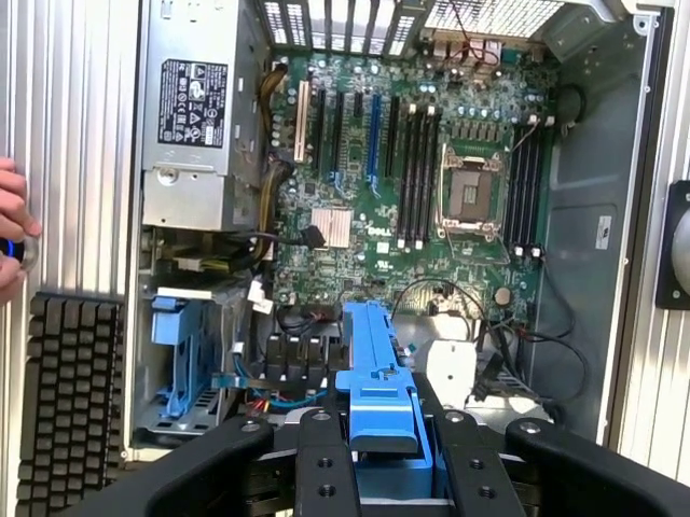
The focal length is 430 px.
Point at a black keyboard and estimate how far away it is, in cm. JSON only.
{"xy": [70, 399], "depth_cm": 47.9}
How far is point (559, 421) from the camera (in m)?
0.424
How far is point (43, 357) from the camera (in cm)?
47.3
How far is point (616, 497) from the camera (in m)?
0.082
